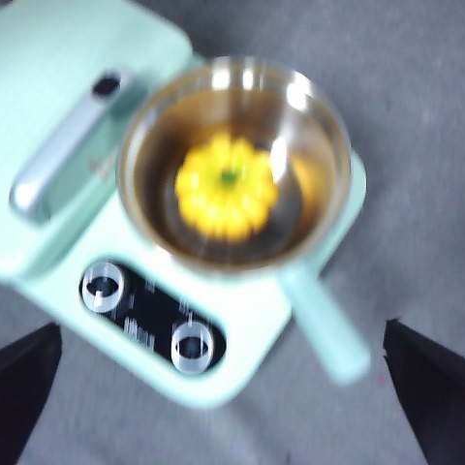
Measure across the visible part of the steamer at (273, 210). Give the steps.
Actual size ≈ 12.7 cm
Edge pixels: (223, 279), (341, 120)
Apparent size = √((341 − 223)² + (279 − 120)²) = 198 px
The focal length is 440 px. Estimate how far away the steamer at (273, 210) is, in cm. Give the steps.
Depth = focal length × actual size / apparent size = 440 × 12.7 / 198 = 28.2 cm
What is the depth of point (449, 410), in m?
0.09
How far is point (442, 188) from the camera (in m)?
0.42
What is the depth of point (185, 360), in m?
0.34
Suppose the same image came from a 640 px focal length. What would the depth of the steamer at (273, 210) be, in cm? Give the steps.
Depth = focal length × actual size / apparent size = 640 × 12.7 / 198 = 41.1 cm
